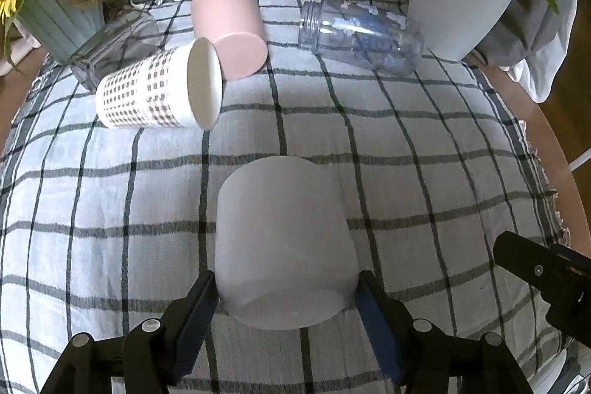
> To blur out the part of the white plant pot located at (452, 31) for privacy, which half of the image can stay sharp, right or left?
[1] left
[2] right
1
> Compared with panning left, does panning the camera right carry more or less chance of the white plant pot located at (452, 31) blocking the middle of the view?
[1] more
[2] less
1
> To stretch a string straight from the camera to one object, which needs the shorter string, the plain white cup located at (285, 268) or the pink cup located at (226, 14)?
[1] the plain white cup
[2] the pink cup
1
